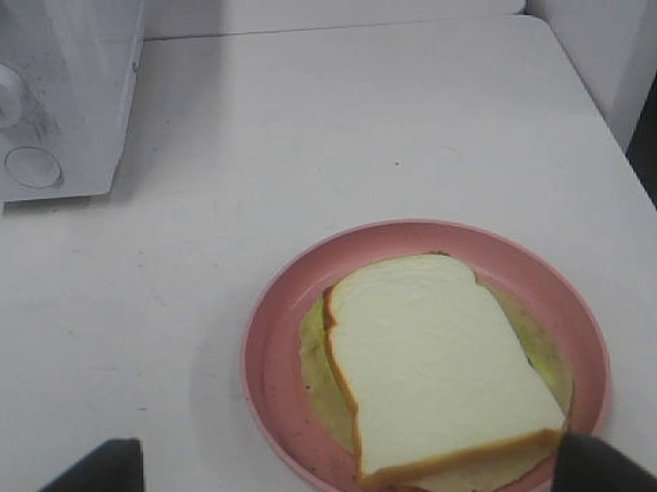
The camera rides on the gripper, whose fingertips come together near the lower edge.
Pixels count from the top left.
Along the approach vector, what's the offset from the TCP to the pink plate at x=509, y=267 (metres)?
0.335 metres
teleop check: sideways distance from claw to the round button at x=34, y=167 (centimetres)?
21.0 centimetres left
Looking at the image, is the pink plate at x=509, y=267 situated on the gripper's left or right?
Right
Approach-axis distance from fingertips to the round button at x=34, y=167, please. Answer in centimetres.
39.3 centimetres
